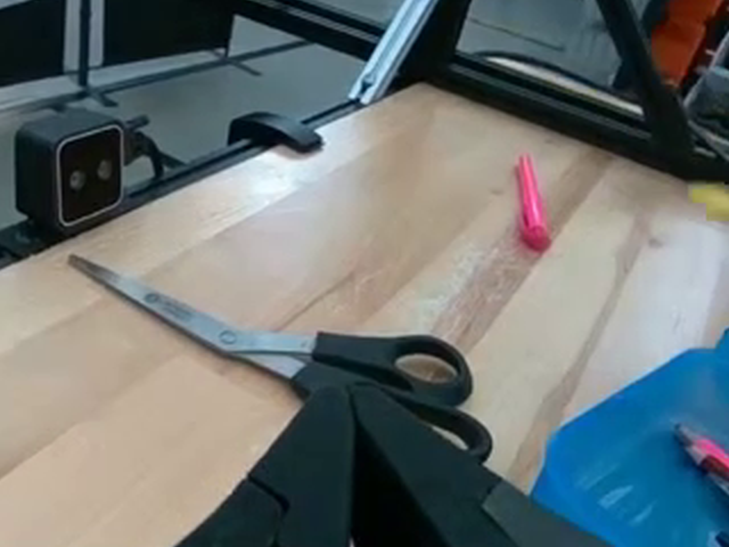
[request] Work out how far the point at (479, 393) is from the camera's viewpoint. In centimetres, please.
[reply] Approximately 31.8 centimetres.
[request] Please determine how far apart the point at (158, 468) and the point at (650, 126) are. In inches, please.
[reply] About 19.6 inches, straight-line.
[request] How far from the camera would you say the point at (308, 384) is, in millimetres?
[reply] It's roughly 284 millimetres from the lens.
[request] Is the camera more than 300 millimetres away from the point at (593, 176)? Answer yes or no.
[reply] yes
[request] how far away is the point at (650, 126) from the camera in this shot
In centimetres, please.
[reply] Around 60.4 centimetres.
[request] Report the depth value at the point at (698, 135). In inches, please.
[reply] Close to 24.3 inches.
